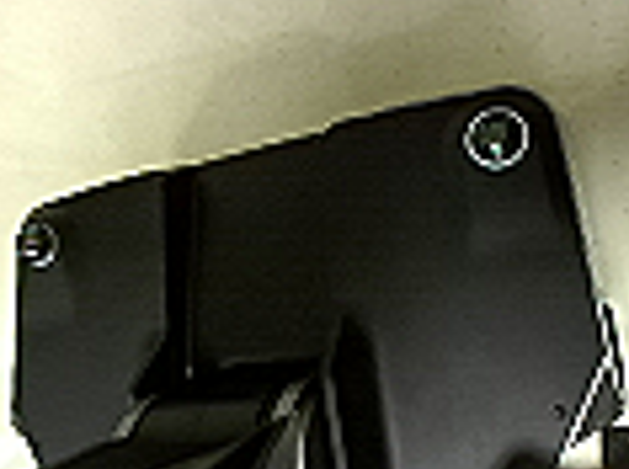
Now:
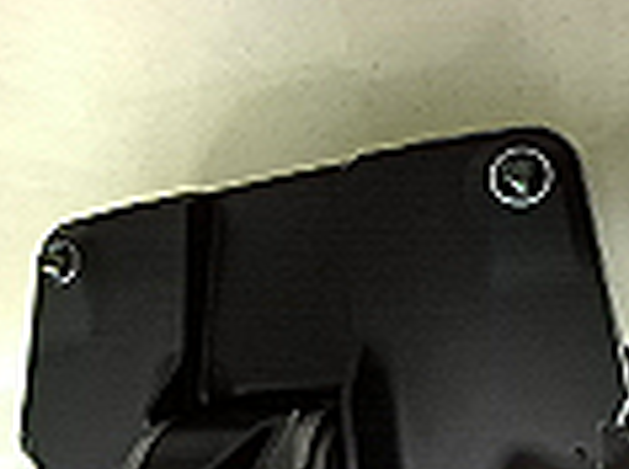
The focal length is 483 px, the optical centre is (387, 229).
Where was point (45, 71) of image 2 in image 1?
[15, 49]
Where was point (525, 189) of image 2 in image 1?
[500, 152]
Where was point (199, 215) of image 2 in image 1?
[178, 191]
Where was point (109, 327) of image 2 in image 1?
[92, 307]
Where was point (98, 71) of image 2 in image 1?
[70, 47]
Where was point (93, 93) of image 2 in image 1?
[66, 69]
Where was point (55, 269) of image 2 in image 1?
[35, 252]
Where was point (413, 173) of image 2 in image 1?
[388, 139]
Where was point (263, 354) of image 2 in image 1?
[247, 327]
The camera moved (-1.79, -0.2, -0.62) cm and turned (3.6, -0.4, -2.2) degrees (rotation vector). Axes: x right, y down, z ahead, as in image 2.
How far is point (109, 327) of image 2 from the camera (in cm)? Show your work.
Match in image 1: (92, 307)
Lens distortion: small
Corrected for the turn = (92, 307) rotated by (-3.6, 0.4, 2.2) degrees = (90, 327)
Shift in x = 90 - 109 = -19 px
Pixels from centre = 90 - 387 = -297 px
Depth = (focal length * move right - pixels from centre * move ahead) / shift = (483 * (-1.79) - (-297) * (-0.62)) / (-19) = (-864.57 - 184.14) / (-19) = -1048.71 / (-19) = 55.2 cm
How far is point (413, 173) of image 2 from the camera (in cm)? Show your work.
Match in image 1: (388, 139)
Lens distortion: small
Corrected for the turn = (388, 139) rotated by (-3.6, 0.4, 2.2) degrees = (394, 170)
Shift in x = 394 - 413 = -19 px
Pixels from centre = 394 - 387 = 7 px
Depth = (focal length * move right - pixels from centre * move ahead) / shift = (483 * (-1.79) - 7 * (-0.62)) / (-19) = (-864.57 - (-4.34)) / (-19) = -860.23 / (-19) = 45.3 cm
